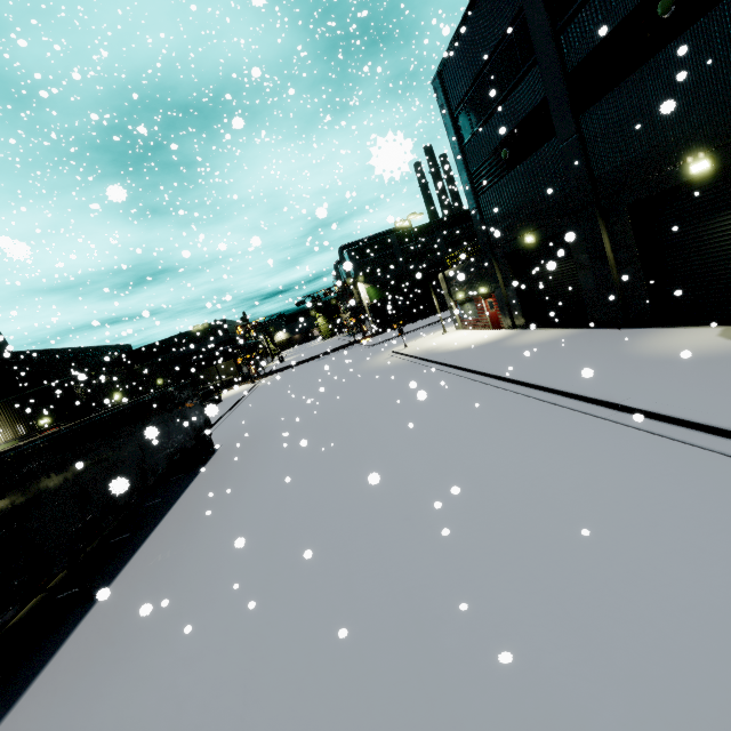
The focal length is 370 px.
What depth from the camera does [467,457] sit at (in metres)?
9.08

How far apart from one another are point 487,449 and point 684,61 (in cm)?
1139

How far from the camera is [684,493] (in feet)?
18.2

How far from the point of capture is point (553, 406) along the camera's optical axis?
10.2 metres

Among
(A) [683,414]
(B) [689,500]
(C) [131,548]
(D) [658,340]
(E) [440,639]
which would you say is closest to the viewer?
(E) [440,639]

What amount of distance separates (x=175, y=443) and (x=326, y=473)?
7862mm

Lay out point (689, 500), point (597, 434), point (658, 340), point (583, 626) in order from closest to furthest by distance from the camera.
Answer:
1. point (583, 626)
2. point (689, 500)
3. point (597, 434)
4. point (658, 340)

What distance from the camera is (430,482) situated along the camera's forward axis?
852cm

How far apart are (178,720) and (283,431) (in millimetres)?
13817

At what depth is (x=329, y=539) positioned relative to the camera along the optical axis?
7695 mm

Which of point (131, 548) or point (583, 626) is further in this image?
point (131, 548)

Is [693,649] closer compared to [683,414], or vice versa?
[693,649]

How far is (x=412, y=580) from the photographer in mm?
5777

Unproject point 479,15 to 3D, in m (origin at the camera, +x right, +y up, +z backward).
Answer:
(4.93, 15.18, -15.85)

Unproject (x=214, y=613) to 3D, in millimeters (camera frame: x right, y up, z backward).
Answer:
(-2763, -4535, -6672)

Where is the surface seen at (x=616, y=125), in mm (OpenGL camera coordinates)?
(8146, 7812, -11875)

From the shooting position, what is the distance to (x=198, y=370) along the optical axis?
60.8 meters

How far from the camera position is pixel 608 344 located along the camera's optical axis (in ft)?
42.6

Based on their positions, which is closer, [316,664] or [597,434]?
[316,664]

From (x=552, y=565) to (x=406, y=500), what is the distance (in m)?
3.46

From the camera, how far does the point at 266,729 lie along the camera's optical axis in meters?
4.31

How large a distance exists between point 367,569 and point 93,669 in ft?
16.6

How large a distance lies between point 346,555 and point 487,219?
1973cm
